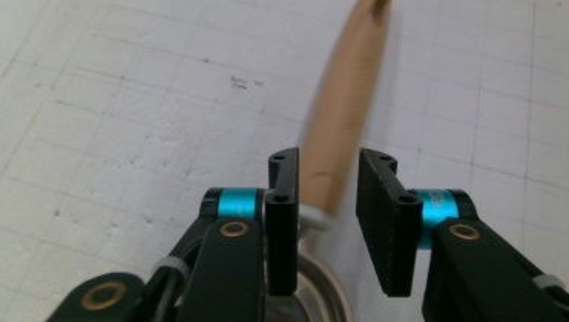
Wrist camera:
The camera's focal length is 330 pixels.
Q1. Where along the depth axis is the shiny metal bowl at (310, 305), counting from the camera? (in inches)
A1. 4.1in

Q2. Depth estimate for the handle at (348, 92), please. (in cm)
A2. 14.8cm

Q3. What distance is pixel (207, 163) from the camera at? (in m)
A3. 0.146m

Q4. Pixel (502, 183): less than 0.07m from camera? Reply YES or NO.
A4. NO

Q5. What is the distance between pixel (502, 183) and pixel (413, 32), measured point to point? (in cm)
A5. 8.4cm

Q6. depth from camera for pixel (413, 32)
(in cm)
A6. 16.5cm

